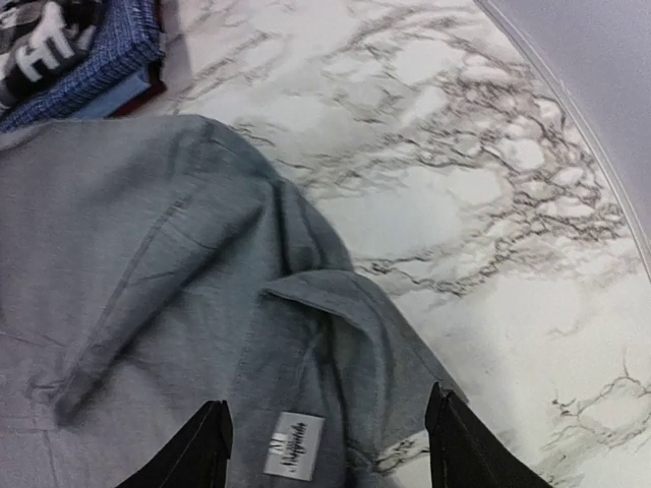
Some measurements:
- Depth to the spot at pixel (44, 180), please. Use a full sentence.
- The image puts the spot at pixel (44, 180) at a depth of 161 millimeters.
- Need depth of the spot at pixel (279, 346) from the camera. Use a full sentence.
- The range from the camera to the spot at pixel (279, 346) is 157 millimeters.
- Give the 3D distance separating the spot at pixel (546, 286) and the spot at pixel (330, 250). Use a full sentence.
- The spot at pixel (546, 286) and the spot at pixel (330, 250) sit about 123 millimeters from each other.
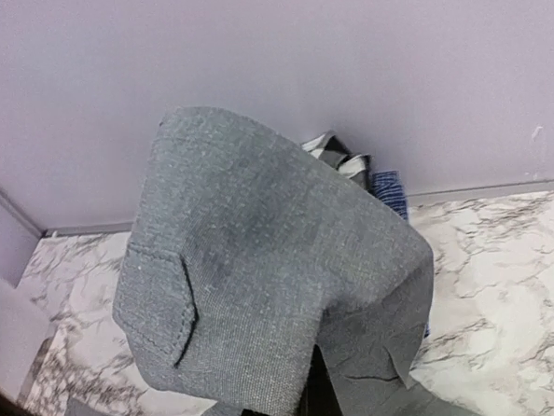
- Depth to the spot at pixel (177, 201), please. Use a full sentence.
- The image puts the spot at pixel (177, 201) at a depth of 80 millimeters.
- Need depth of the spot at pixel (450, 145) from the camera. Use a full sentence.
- The range from the camera to the spot at pixel (450, 145) is 366 millimeters.
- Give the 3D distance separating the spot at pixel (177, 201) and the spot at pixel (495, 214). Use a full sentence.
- The spot at pixel (177, 201) and the spot at pixel (495, 214) sit about 431 millimeters from each other.
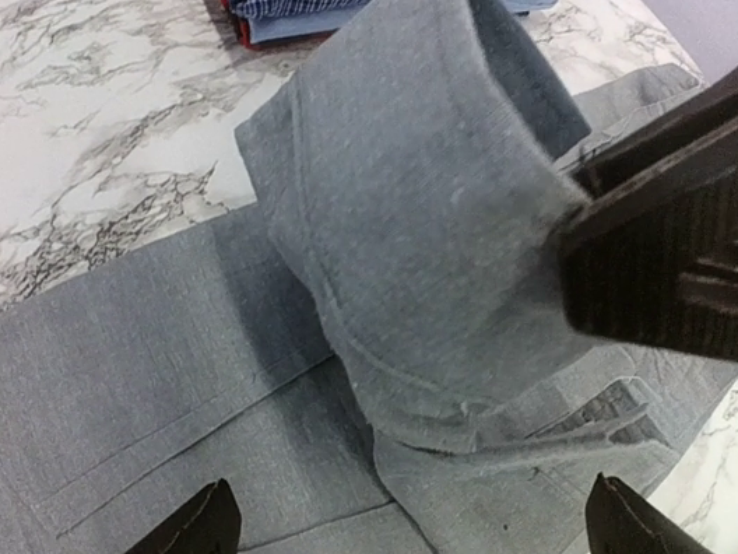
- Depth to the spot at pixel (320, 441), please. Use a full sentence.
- The image puts the spot at pixel (320, 441) at a depth of 216 millimeters.
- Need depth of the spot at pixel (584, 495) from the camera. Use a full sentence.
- The range from the camera to the spot at pixel (584, 495) is 230 millimeters.
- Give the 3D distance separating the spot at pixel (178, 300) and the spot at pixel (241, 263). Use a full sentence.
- The spot at pixel (178, 300) and the spot at pixel (241, 263) sit about 38 millimeters from each other.
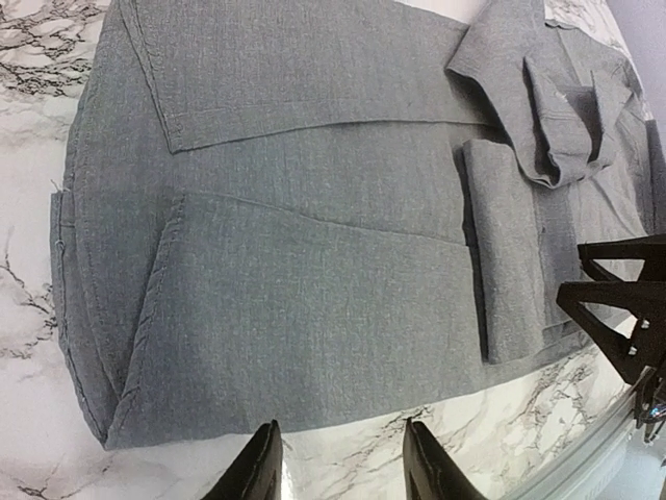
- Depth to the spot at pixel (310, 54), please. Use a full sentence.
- The image puts the spot at pixel (310, 54) at a depth of 165 millimeters.
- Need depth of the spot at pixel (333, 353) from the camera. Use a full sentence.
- The range from the camera to the spot at pixel (333, 353) is 159 millimeters.
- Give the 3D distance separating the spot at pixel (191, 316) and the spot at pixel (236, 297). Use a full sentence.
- The spot at pixel (191, 316) and the spot at pixel (236, 297) sit about 21 millimeters from each other.
